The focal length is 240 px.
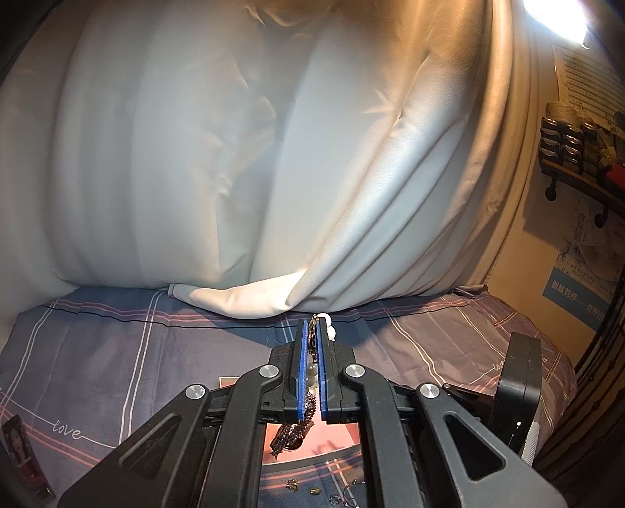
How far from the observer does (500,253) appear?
906 millimetres

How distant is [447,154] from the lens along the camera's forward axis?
0.317 m

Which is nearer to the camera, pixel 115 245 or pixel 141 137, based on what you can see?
pixel 141 137

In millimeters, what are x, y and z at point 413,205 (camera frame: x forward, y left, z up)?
(372, -171, 98)

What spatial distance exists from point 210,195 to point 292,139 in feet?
0.588

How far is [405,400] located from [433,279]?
0.722m

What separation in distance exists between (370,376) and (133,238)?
1.489 feet

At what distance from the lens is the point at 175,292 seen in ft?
1.630

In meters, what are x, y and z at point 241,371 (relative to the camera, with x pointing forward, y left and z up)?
(0.394, 0.130, -0.198)

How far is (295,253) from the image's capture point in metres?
0.452

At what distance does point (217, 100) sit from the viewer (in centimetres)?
27.1

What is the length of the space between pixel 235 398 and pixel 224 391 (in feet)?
0.034

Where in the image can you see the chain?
(291, 432)

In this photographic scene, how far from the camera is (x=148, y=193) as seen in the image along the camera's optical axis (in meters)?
0.304

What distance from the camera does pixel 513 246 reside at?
0.857m

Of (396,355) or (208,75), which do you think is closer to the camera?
(208,75)

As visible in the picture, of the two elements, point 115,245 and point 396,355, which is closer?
point 115,245

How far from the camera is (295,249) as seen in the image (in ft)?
1.470
